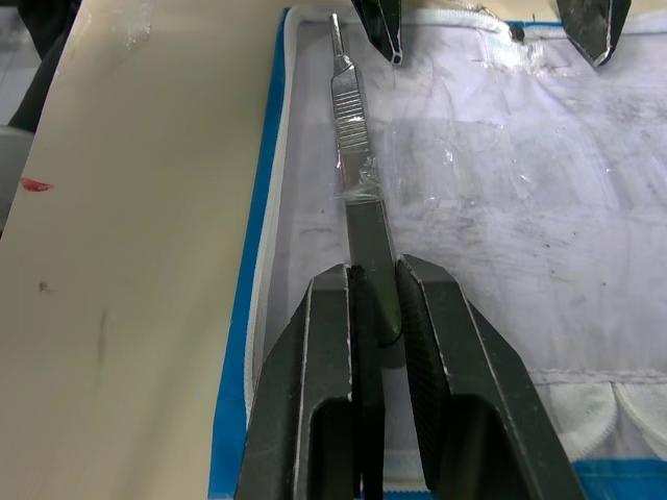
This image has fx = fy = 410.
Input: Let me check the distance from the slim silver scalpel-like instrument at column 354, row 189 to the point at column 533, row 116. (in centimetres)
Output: 6.8 centimetres.
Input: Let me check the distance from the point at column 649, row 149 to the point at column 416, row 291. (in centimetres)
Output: 10.4 centimetres.
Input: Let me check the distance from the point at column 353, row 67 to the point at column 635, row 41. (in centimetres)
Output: 11.2 centimetres.
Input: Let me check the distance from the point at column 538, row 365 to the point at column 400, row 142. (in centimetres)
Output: 7.4 centimetres.
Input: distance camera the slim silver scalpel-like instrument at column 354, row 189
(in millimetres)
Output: 116 millimetres.
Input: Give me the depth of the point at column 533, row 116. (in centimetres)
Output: 13.3 centimetres.
